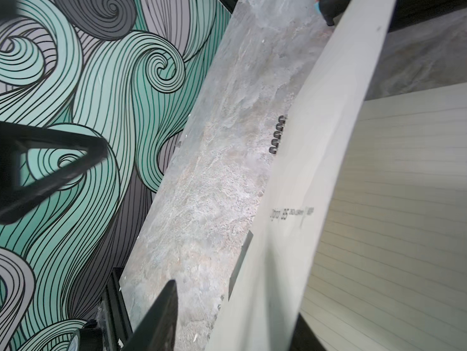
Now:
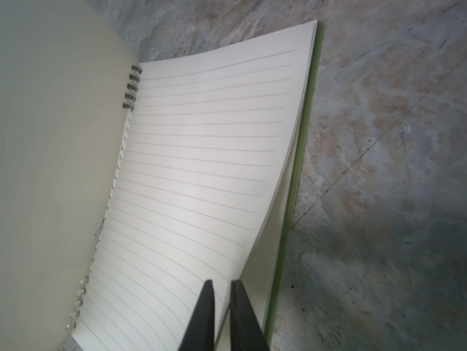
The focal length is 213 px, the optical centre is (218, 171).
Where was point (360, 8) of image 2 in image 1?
out of view
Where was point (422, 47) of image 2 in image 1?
out of view
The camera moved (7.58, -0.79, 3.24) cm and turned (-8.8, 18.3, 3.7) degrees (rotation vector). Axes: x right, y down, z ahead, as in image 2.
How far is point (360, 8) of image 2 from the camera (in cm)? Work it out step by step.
Same point in image 1: out of view, so can't triangulate
Depth ≈ 12.8 cm
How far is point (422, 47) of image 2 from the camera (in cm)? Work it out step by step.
Same point in image 1: out of view, so can't triangulate
Depth ≈ 10.7 cm
